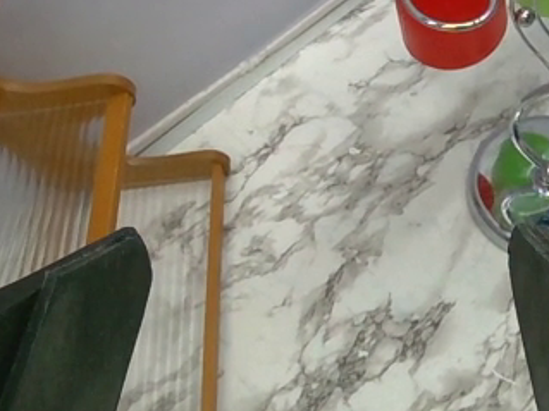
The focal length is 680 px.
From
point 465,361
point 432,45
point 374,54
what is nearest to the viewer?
point 432,45

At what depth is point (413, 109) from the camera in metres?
0.688

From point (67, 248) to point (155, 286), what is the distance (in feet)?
0.335

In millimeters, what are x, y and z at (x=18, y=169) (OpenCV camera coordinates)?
(-243, -36, 680)

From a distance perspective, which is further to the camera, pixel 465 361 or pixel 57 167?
pixel 57 167

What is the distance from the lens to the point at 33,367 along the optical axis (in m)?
0.102

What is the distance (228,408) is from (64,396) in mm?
510

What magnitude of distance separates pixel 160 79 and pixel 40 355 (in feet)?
2.124

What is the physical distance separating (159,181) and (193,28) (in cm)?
16.2

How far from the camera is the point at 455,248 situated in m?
0.611

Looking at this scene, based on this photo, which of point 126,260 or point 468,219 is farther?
point 468,219

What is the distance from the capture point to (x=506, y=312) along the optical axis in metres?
0.574

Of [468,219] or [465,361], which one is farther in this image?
[468,219]

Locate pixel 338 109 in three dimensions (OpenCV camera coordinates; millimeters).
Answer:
(69, -103, 711)

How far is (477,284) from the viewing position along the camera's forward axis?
59.1cm

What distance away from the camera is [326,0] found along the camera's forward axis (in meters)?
0.780

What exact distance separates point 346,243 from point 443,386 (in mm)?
158

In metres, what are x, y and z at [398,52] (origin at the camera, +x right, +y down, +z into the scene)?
(0.137, -0.169, 0.725)

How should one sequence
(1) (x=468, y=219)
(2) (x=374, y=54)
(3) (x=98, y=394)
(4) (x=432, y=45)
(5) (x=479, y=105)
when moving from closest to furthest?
(3) (x=98, y=394) < (4) (x=432, y=45) < (1) (x=468, y=219) < (5) (x=479, y=105) < (2) (x=374, y=54)

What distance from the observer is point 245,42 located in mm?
761

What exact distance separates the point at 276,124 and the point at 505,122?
0.785 feet

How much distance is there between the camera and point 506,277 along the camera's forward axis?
58.7 cm

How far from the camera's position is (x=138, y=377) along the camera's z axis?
2.082 feet
